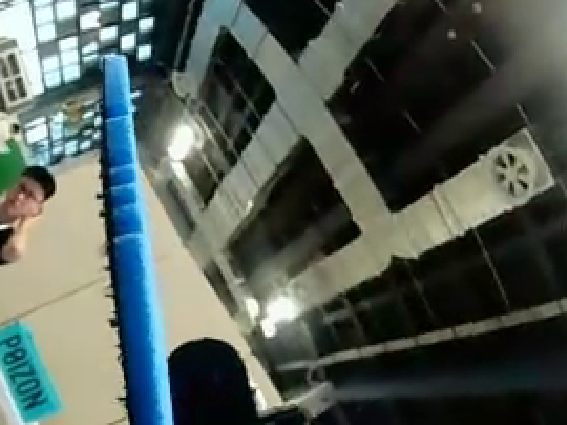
The camera sees pixel (490, 329) at a depth of 5.01 m.
Of the two, pixel (59, 240) and pixel (452, 251), the one nearest the camera is pixel (59, 240).
Between pixel (391, 236) and pixel (297, 196), the object deeper in the scene is pixel (297, 196).
As far as I can tell, pixel (318, 19) is 5.67 m from the camera.
